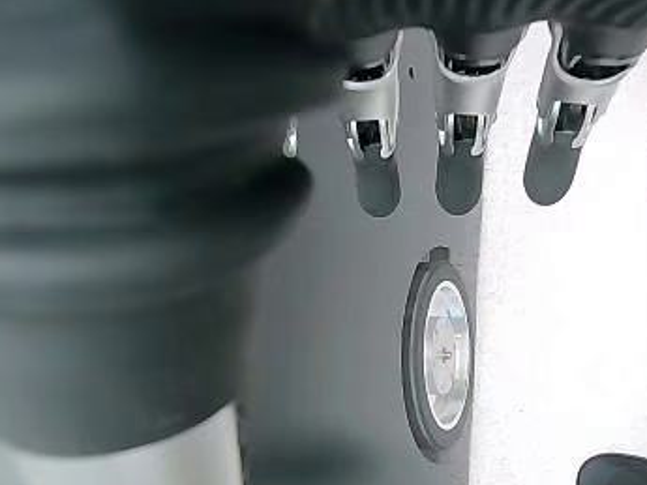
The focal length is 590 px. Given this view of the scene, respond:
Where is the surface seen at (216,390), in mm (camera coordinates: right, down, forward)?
(-14, 19, 74)

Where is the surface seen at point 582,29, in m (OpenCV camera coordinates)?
(0.044, -0.035, 0.105)

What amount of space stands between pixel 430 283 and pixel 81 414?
450 millimetres

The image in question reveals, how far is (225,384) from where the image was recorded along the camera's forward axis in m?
0.076

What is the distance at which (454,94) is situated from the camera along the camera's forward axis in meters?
0.163

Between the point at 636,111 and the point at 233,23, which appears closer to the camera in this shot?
the point at 233,23

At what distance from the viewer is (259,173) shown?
0.064 meters

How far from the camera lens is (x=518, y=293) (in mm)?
608

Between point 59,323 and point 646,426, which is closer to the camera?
point 59,323

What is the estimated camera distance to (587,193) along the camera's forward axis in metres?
0.605

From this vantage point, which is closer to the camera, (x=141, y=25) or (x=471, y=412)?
(x=141, y=25)

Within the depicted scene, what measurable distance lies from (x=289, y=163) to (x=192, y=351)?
0.079 ft

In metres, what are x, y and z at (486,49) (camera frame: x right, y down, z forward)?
(0.037, -0.042, 0.139)

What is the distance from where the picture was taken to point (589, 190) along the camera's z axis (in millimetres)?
604

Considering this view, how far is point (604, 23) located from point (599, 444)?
54.1 cm

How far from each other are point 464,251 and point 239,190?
0.550 m

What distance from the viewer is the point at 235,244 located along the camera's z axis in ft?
0.212

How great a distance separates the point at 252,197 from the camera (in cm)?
6.4

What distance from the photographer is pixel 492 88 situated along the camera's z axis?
16.3 cm

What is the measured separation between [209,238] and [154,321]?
11 mm
